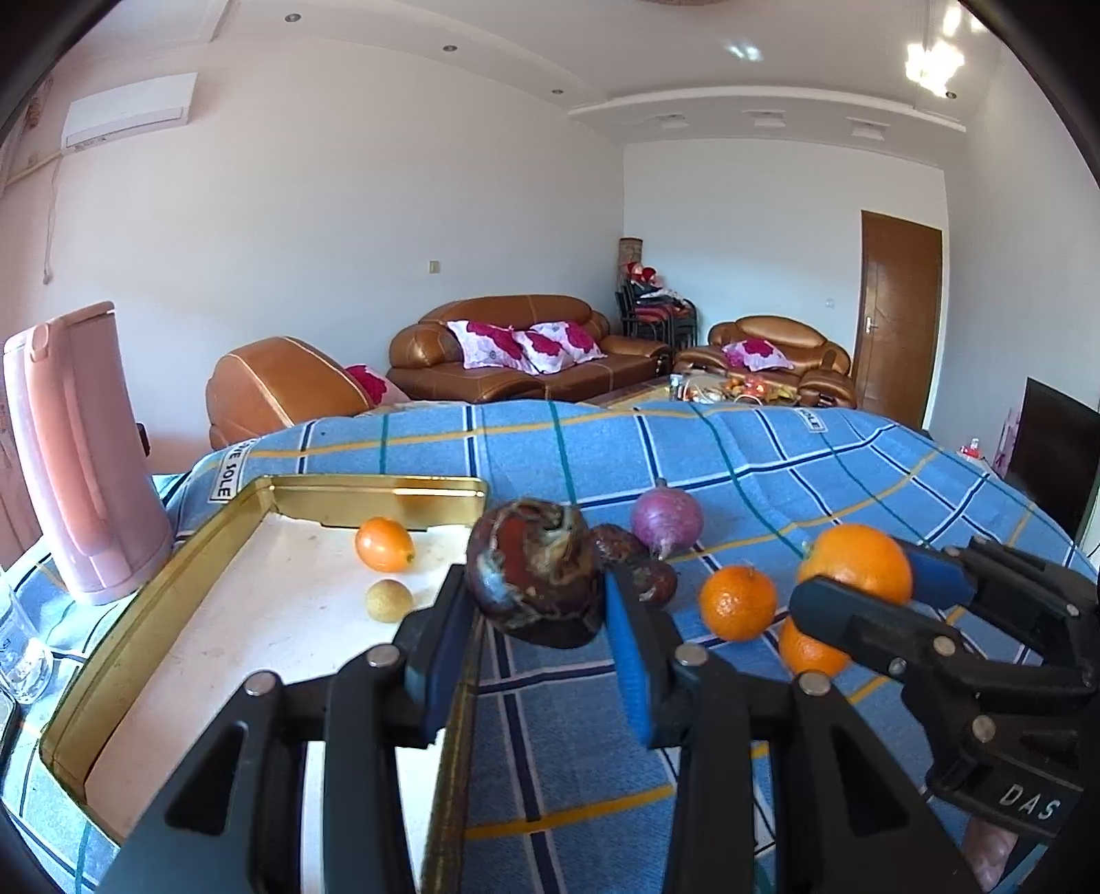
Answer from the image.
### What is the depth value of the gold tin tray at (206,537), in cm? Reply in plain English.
The gold tin tray at (206,537) sits 21.8 centimeters from the camera.

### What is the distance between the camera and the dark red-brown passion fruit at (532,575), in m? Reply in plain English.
The z-distance from the camera to the dark red-brown passion fruit at (532,575) is 0.101 meters.

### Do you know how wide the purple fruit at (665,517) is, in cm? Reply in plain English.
The estimated width of the purple fruit at (665,517) is 5.2 centimeters.

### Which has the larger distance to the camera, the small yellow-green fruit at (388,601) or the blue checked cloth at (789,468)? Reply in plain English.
Measured from the camera, the farther of the small yellow-green fruit at (388,601) and the blue checked cloth at (789,468) is the blue checked cloth.

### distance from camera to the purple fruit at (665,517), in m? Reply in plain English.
The purple fruit at (665,517) appears at a camera distance of 0.270 meters.

